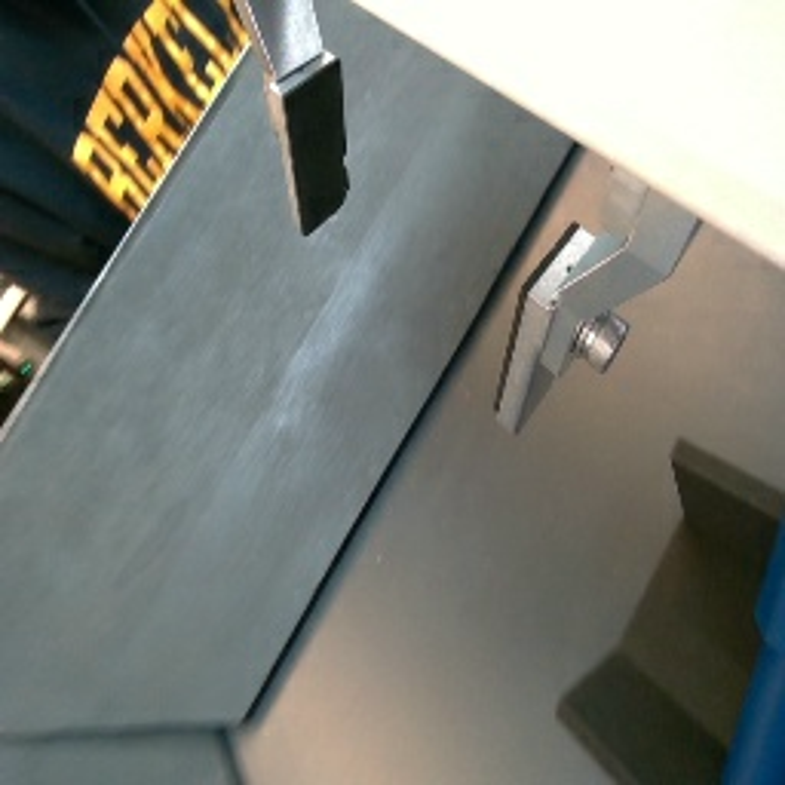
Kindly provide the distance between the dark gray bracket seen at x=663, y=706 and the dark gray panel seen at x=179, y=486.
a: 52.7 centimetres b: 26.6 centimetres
b: 26.6 centimetres
